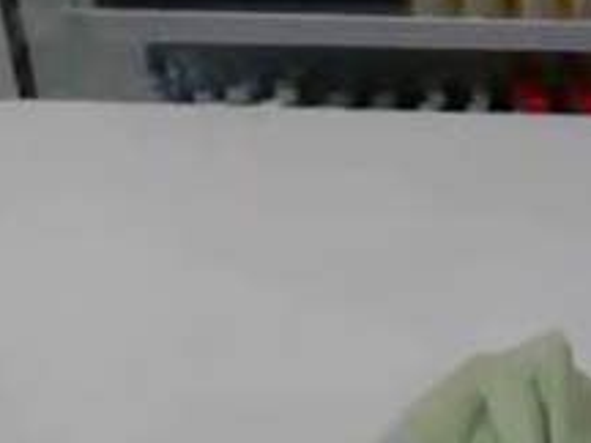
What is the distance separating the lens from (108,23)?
1320 mm

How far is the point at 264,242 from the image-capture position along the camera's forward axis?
1.359 feet

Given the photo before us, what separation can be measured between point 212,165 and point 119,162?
48 mm

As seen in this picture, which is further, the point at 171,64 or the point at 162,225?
the point at 171,64

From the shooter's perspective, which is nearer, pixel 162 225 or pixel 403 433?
pixel 403 433

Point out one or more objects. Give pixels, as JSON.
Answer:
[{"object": "shirt", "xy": [534, 425]}]

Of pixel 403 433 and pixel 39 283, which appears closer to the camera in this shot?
pixel 403 433

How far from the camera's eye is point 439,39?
4.012 feet

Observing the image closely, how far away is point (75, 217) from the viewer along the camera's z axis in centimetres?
45.3

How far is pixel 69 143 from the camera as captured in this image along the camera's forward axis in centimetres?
54.8

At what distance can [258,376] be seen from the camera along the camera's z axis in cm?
31.9

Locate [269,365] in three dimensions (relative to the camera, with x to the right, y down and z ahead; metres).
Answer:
(-0.008, 0.050, 0.323)

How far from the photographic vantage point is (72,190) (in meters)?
0.485

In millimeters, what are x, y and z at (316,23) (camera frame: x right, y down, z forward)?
(34, -258, 1240)

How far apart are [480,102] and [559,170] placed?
0.914 m

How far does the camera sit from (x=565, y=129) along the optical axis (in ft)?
1.719

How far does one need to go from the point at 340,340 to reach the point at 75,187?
20.5cm

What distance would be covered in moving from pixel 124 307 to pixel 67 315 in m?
0.020
